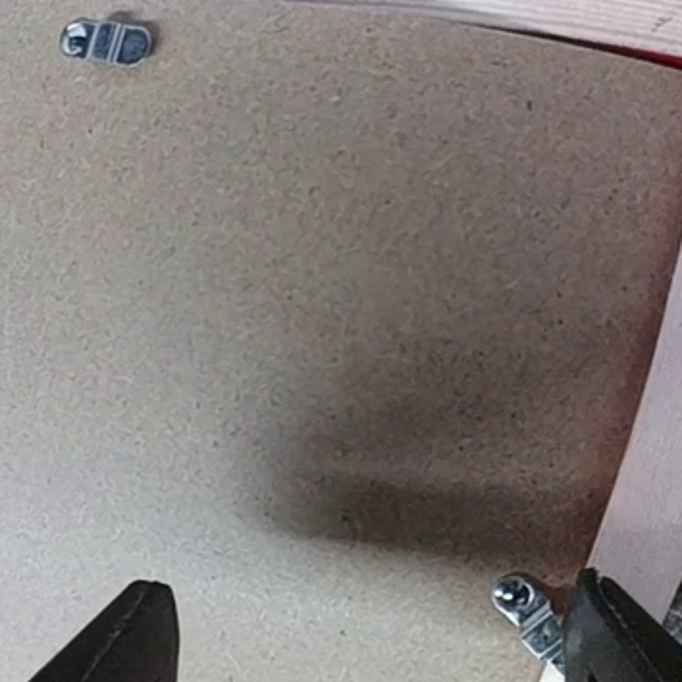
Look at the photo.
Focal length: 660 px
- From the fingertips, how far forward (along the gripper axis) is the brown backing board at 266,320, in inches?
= 1.5
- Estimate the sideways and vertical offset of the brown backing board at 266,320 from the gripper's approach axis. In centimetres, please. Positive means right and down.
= (-1.8, -3.2)
